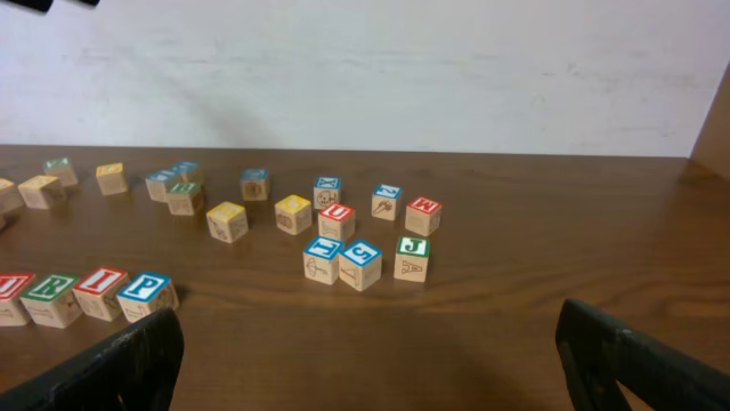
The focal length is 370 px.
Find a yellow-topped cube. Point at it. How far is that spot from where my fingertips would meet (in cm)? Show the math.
Where the fingertips would meet: at (360, 340), depth ≈ 9.5 cm
Yellow-topped cube: at (292, 209), depth ≈ 40.5 cm
Ahead = object depth - fingertip depth = 40.5 - 9.5 = 31.0 cm
Right of the fingertips ≈ -7.5 cm
Down from the fingertips ≈ -2.9 cm
Distance = sqrt(ahead^2 + right^2 + down^2) = sqrt(31.0^2 + (-7.5)^2 + (-2.9)^2) = 32.0 cm
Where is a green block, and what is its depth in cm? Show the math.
Pixel: (412, 246)
Edge pixels: (398, 244), (429, 248)
Span in pixels = sqrt((429 - 398)^2 + (248 - 244)^2) = 31 px
Physical span ≈ 3.0 cm
Distance = focal length * physical span / span in pixels = 370 * 3.0 / 31 = 35.8 cm
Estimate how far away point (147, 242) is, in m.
0.399
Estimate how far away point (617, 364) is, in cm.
7.4
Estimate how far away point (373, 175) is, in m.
0.547
